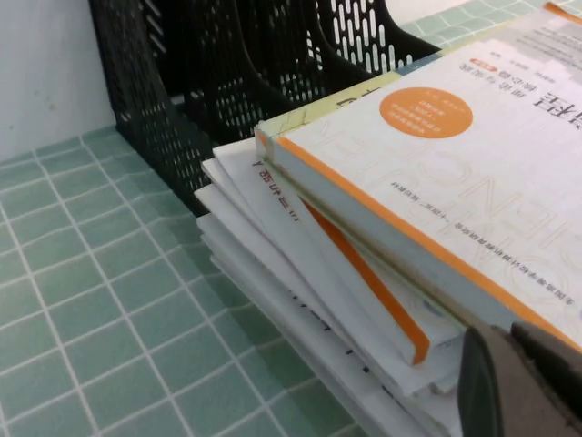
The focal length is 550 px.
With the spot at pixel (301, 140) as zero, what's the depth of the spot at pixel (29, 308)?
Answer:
4.8 inches behind.
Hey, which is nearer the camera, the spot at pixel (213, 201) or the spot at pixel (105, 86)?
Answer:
Closer: the spot at pixel (213, 201)
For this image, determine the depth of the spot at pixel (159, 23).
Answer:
23.1 inches, roughly.
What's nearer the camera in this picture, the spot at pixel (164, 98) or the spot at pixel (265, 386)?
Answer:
That's the spot at pixel (265, 386).
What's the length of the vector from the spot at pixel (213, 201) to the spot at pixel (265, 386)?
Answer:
5.0 inches or so.
